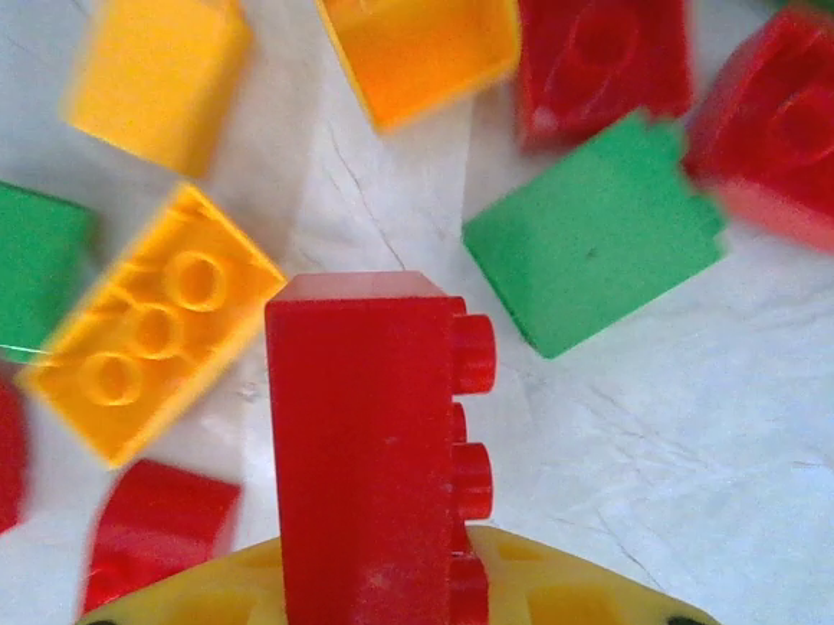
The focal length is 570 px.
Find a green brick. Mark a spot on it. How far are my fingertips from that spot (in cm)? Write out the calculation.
Where the fingertips would meet: at (387, 559), depth ≈ 9.3 cm
Green brick: at (610, 229), depth ≈ 10.5 cm
Ahead = object depth − fingertip depth = 10.5 − 9.3 = 1.2 cm
Right of the fingertips ≈ 4.2 cm
Down from the fingertips ≈ -5.7 cm
Total distance = √(ahead² + right² + down²) = √(1.2² + 4.2² + (-5.7)²) = 7.2 cm
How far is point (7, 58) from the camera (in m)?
0.15
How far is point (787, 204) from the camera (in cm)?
10.8
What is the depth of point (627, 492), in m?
0.14
